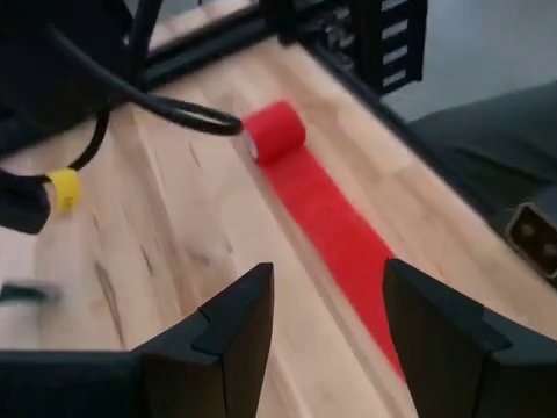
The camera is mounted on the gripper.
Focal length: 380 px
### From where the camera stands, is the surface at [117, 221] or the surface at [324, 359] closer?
surface at [324, 359]

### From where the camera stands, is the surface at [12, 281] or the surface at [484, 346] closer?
surface at [484, 346]

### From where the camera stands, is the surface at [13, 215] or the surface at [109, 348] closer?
surface at [13, 215]

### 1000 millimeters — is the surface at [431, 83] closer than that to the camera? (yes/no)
no

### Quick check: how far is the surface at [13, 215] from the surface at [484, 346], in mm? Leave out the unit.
270

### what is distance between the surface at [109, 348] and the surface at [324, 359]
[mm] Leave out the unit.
175

